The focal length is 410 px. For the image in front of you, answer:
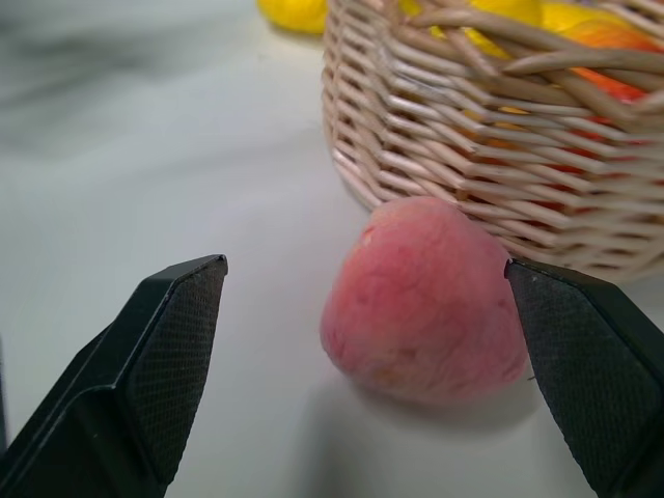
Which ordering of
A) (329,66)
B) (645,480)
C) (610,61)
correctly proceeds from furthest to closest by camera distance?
1. (329,66)
2. (610,61)
3. (645,480)

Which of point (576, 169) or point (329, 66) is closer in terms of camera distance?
point (576, 169)

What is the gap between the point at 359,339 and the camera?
0.119 m

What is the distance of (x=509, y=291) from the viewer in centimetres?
12.3

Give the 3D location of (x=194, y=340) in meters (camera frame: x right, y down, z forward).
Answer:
(-0.026, 0.018, 0.080)

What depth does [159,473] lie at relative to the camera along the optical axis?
0.213ft

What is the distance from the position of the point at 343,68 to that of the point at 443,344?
0.114 meters

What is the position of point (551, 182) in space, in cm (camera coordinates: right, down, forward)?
(7.4, -2.2, 13.4)

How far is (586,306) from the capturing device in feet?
0.233

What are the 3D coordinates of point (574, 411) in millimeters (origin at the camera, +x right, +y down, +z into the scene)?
(45, 29, 73)

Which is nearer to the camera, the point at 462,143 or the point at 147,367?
the point at 147,367

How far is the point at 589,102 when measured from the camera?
0.362 ft

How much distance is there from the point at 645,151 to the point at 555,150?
0.079 feet

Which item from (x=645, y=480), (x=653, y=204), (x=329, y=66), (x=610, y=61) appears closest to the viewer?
(x=645, y=480)

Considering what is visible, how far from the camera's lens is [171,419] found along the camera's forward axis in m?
0.069

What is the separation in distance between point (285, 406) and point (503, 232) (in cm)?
10.3

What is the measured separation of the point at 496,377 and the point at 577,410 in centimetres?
5.0

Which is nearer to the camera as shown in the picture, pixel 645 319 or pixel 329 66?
pixel 645 319

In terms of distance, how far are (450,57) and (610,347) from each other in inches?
3.64

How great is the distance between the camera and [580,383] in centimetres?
7.2

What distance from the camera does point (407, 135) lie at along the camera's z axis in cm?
15.4

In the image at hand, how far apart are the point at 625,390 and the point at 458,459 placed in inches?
3.20

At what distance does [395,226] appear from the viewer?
0.124 meters
